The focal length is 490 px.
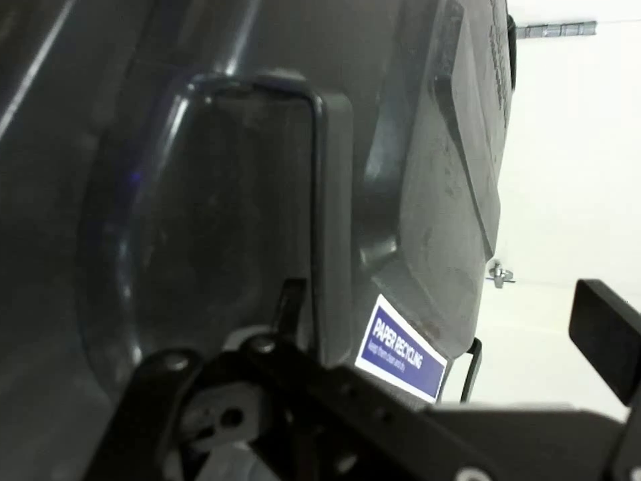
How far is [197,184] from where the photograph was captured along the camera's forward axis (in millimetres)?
141

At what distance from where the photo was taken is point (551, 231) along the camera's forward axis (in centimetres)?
154.2

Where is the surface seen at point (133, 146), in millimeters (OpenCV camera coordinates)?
(-49, -25, 133)

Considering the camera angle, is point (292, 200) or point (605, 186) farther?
point (605, 186)

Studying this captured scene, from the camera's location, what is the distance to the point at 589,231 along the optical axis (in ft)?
4.801

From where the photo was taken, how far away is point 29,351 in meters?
0.126

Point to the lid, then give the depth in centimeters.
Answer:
(236, 186), 14.9 centimeters

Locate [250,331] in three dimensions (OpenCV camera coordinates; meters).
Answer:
(-0.023, 0.030, 0.162)

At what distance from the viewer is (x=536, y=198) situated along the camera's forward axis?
4.549ft

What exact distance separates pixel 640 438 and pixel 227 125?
0.400 ft

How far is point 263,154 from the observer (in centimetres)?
15.0

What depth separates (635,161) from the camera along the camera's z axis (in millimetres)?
1094

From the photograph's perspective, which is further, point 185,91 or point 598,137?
point 598,137

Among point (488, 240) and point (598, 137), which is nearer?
point (488, 240)

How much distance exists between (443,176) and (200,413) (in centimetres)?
18.2

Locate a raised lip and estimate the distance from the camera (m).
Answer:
(333, 234), 0.154 m

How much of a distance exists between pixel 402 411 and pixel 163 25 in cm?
12.4

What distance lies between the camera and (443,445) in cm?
7.4

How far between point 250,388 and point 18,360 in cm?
5.9
